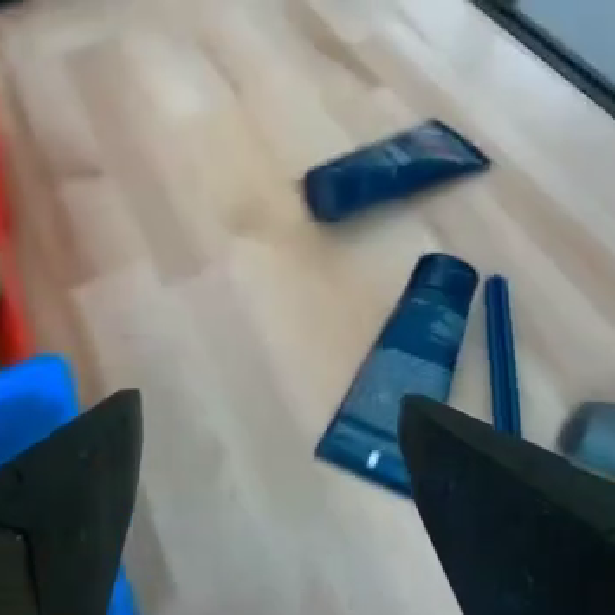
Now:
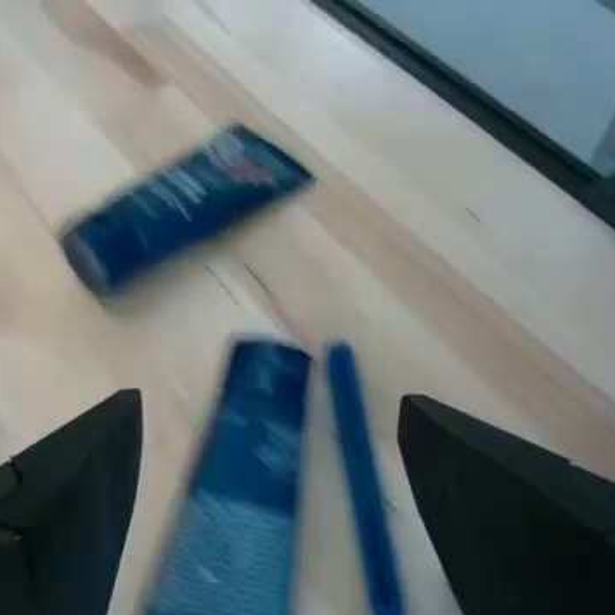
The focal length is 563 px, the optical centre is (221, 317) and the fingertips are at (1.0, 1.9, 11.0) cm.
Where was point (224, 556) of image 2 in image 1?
[394, 386]
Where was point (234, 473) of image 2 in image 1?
[412, 336]
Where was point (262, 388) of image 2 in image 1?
[440, 285]
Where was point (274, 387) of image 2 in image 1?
[450, 285]
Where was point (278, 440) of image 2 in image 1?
[450, 321]
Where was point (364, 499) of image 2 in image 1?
[503, 376]
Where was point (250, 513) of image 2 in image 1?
[420, 361]
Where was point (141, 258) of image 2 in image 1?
[358, 200]
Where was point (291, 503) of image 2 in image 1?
[452, 363]
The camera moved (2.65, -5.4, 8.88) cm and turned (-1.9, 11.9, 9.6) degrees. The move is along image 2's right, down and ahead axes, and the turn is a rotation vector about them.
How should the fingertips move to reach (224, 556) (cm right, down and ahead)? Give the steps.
In image 1: (394, 386)
Lens distortion: small
Corrected for the turn = (394, 386) rotated by (1.9, -11.9, -9.6) degrees = (279, 346)
Parallax in y = 346 - 556 = -210 px
Pixels from centre = 346 - 317 = 29 px
Depth = (focal length × move down - pixels from centre × move ahead) / parallax = (563 × (-5.4) - 29 × 8.88) / (-210) = (-3040.2 - 257.52) / (-210) = -3297.72 / (-210) = 15.7 cm
Right of the camera = (x - centre x) × depth / focal length = (224 - 221) × 15.7 / 563 = 0.1 cm
Down from the camera = (y - centre y) × depth / focal length = (556 - 317) × 15.7 / 563 = 6.7 cm
From the fingertips = (right, down, depth) - fingertips = (0.1, 6.7, 15.7) - (1.0, 1.9, 11.0) = (-0.9, 4.8, 4.7) cm
If I closed now, would that point be between the fingertips? no
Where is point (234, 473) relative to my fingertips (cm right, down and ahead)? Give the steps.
In image 1: (412, 336)
Lens distortion: small
Corrected for the turn = (412, 336) rotated by (1.9, -11.9, -9.6) degrees = (288, 296)
Parallax in y = 296 - 473 = -177 px
Pixels from centre = 296 - 317 = -21 px
Depth = (focal length × move down - pixels from centre × move ahead) / parallax = (563 × (-5.4) - (-21) × 8.88) / (-177) = (-3040.2 - (-186.48)) / (-177) = -2853.72 / (-177) = 16.1 cm
Right of the camera = (x - centre x) × depth / focal length = (234 - 221) × 16.1 / 563 = 0.4 cm
Down from the camera = (y - centre y) × depth / focal length = (473 - 317) × 16.1 / 563 = 4.5 cm
From the fingertips = (right, down, depth) - fingertips = (0.4, 4.5, 16.1) - (1.0, 1.9, 11.0) = (-0.6, 2.6, 5.1) cm
If I closed now, would that point be between the fingertips? no
